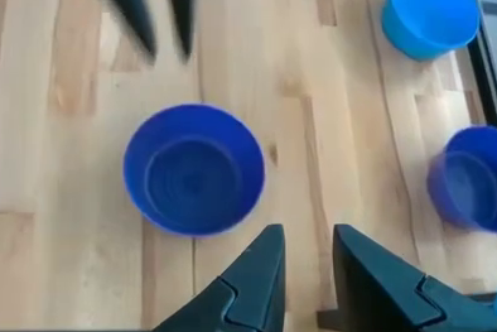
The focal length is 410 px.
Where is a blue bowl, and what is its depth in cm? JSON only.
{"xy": [193, 155], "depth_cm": 39.8}
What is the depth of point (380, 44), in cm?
50.3
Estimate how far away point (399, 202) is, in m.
0.443
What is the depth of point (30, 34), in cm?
39.6
